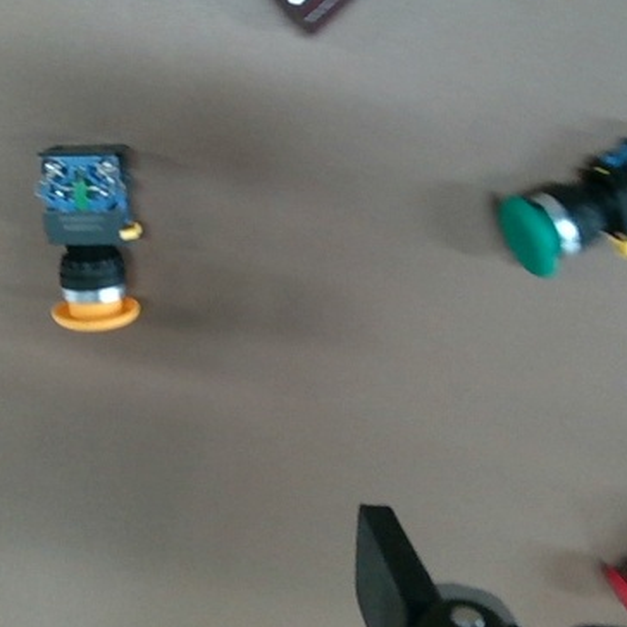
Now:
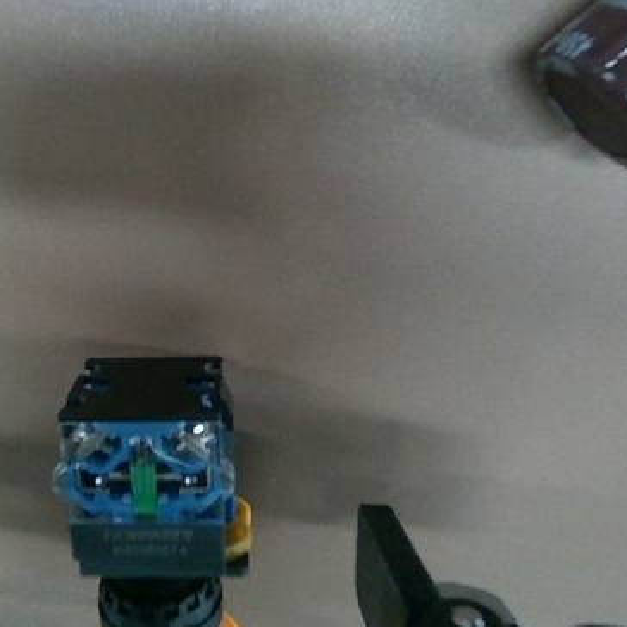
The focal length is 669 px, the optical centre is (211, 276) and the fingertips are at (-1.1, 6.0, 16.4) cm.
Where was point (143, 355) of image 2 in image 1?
[85, 143]
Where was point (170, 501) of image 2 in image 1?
[92, 201]
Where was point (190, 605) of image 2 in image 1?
[105, 265]
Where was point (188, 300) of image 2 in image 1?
[107, 114]
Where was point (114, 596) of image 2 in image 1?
[66, 260]
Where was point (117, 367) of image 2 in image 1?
[70, 144]
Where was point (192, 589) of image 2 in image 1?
[106, 257]
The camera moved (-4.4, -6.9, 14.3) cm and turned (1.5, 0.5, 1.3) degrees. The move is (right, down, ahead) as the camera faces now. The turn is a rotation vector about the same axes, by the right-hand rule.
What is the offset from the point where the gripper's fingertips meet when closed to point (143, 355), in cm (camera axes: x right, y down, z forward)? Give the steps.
In image 1: (85, 143)
Lens distortion: small
With the camera's turn undone = (85, 143) rotated by (-1.5, -0.5, -1.3) degrees = (77, 164)
Disparity in y = 164 - 355 = -191 px
Pixels from centre = 164 - 276 = -112 px
Depth = (focal length * move down - pixels from centre * move ahead) / disparity = (669 * (-6.9) - (-112) * 14.3) / (-191) = (-4616.1 - (-1601.6)) / (-191) = -3014.5 / (-191) = 15.8 cm
Right of the camera = (x - centre x) * depth / focal length = (143 - 211) * 15.8 / 669 = -1.6 cm
Down from the camera = (y - centre y) * depth / focal length = (355 - 276) * 15.8 / 669 = 1.9 cm
From the fingertips = (right, down, depth) - fingertips = (-1.6, 1.9, 15.8) - (-1.1, 6.0, 16.4) = (-0.5, -4.1, -0.6) cm
Between the fingers? no
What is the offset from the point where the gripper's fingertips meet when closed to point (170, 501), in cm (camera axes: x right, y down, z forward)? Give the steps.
In image 1: (92, 201)
Lens distortion: small
With the camera's turn undone = (92, 201) rotated by (-1.5, -0.5, -1.3) degrees = (85, 221)
Disparity in y = 221 - 501 = -280 px
Pixels from centre = 221 - 276 = -55 px
Depth = (focal length * move down - pixels from centre * move ahead) / disparity = (669 * (-6.9) - (-55) * 14.3) / (-280) = (-4616.1 - (-786.5)) / (-280) = -3829.6 / (-280) = 13.7 cm
Right of the camera = (x - centre x) * depth / focal length = (170 - 211) * 13.7 / 669 = -0.8 cm
Down from the camera = (y - centre y) * depth / focal length = (501 - 276) * 13.7 / 669 = 4.6 cm
From the fingertips = (right, down, depth) - fingertips = (-0.8, 4.6, 13.7) - (-1.1, 6.0, 16.4) = (0.3, -1.4, -2.7) cm
Between the fingers? maybe
